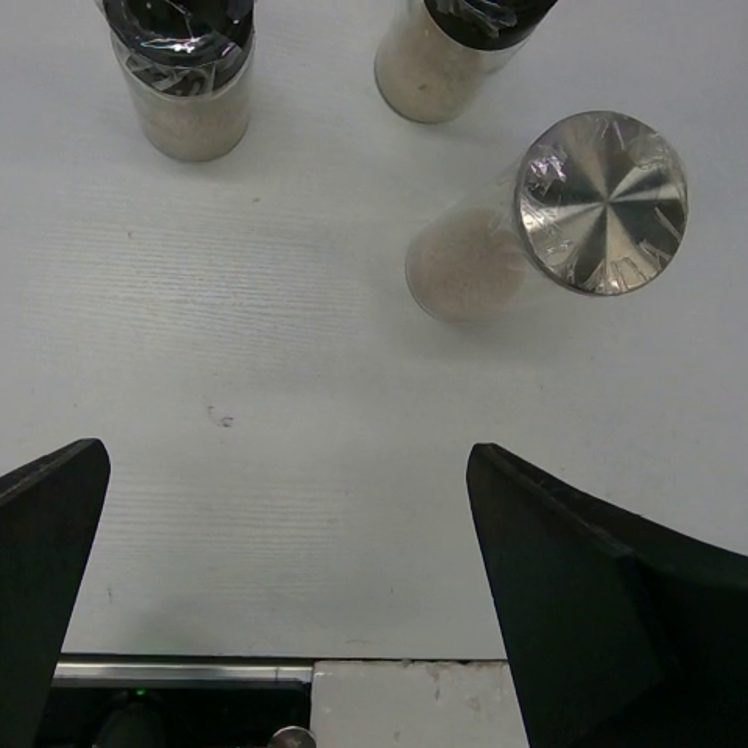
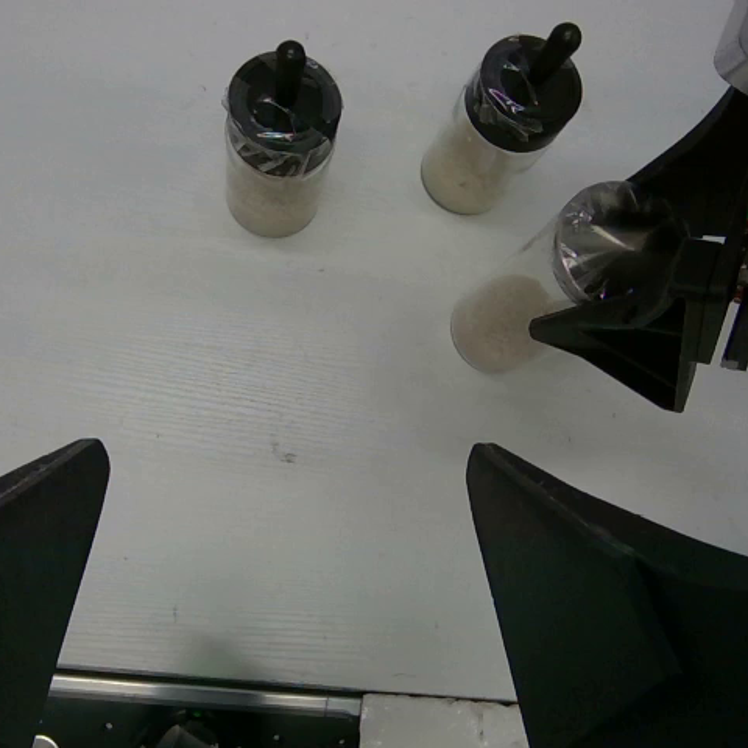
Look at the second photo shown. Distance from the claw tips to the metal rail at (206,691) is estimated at 28.0 centimetres.
